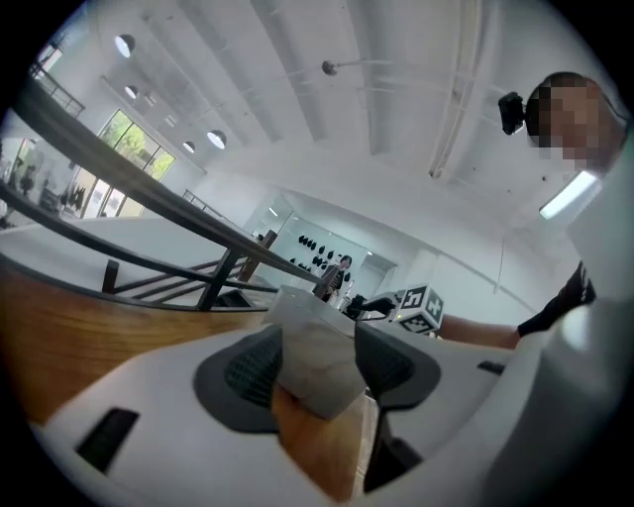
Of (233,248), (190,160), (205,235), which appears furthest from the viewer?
(190,160)

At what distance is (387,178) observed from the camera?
2266mm

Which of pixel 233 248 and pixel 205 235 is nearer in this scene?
pixel 205 235

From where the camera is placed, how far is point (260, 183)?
3.518 metres

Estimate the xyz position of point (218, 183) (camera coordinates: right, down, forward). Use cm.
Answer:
(-341.0, -228.8, 434.0)

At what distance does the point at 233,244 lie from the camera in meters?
0.570

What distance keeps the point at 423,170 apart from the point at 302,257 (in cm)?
364.2

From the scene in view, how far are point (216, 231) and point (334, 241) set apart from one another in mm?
3910

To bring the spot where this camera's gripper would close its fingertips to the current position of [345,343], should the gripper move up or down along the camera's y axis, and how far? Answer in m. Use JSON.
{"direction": "down", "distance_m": 0.160}

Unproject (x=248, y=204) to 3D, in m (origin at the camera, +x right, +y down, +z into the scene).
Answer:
(-1.733, -1.139, 3.453)

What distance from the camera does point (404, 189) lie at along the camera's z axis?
2.111 metres

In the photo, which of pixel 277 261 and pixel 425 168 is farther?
pixel 425 168

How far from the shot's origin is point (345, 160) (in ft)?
8.744

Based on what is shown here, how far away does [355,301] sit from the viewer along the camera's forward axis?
5899 millimetres

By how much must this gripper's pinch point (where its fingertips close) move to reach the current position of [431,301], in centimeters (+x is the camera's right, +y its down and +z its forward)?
(20.5, 4.3, 12.0)

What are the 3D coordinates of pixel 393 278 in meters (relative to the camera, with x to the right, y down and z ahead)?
(1.908, 0.725, 3.440)

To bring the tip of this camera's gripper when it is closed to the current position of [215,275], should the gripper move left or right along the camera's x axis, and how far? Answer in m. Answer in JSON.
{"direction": "left", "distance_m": 0.454}

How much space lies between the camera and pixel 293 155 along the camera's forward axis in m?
3.192

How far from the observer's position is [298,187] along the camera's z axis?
2781 mm

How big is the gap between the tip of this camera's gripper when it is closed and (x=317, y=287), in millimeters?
1848

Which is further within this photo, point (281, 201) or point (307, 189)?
point (281, 201)

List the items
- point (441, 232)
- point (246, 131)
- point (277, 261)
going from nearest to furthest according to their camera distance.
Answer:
point (277, 261), point (441, 232), point (246, 131)

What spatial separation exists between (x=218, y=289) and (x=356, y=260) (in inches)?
145.21

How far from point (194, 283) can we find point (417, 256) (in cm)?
438.7

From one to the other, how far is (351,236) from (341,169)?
1.903 meters

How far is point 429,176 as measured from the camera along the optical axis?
204.2 centimetres

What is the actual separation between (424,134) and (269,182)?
309.6 centimetres
